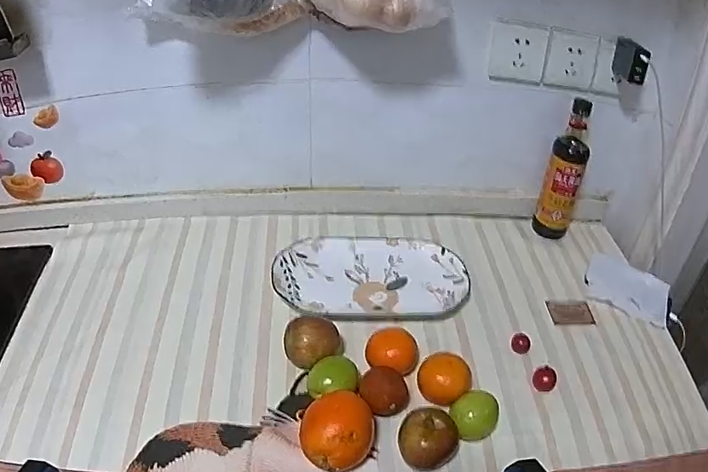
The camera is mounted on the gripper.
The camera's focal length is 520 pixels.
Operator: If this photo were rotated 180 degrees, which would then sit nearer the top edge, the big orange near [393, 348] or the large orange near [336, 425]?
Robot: The large orange.
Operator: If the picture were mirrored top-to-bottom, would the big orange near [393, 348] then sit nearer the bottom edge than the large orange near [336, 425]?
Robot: Yes.
